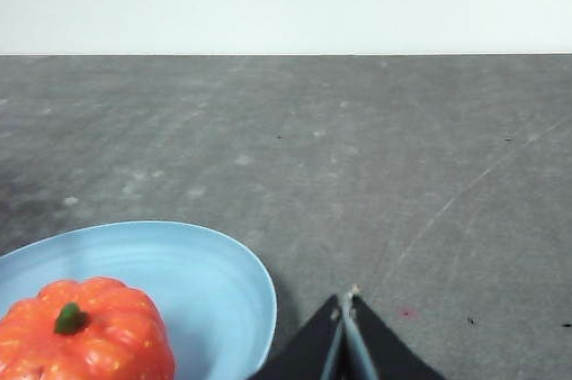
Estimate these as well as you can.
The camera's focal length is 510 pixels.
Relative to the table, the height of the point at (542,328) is 0.0 cm.
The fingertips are 11.9 cm off the table.
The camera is 21.4 cm above the table.
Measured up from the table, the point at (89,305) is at 5.7 cm.
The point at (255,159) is 0.0 cm above the table.
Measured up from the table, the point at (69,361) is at 5.8 cm.
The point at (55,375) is 5.7 cm above the table.
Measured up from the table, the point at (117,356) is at 5.4 cm.
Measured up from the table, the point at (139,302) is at 5.2 cm.
